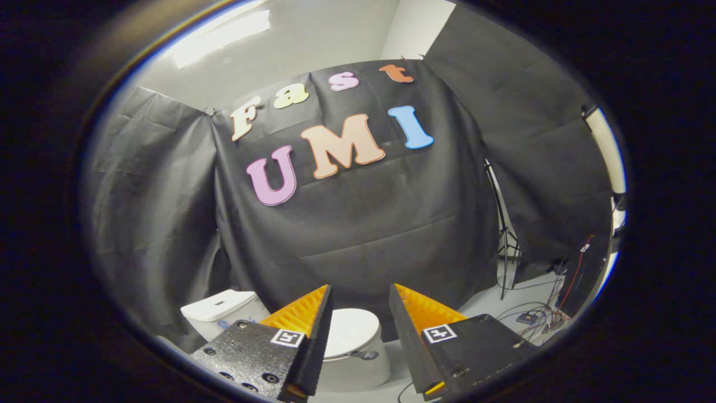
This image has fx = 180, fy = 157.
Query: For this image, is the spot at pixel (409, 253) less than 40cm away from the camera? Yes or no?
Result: no
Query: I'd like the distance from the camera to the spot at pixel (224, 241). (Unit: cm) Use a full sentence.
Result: The depth of the spot at pixel (224, 241) is 70.7cm.
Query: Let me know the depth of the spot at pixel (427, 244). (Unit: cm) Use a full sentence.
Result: The depth of the spot at pixel (427, 244) is 70.4cm.
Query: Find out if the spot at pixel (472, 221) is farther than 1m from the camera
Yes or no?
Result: no
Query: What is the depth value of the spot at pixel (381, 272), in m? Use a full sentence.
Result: From the lens, the spot at pixel (381, 272) is about 0.699m away.
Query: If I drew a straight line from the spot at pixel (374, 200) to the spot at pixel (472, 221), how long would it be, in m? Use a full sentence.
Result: The estimated distance from the spot at pixel (472, 221) to the spot at pixel (374, 200) is 0.480m.
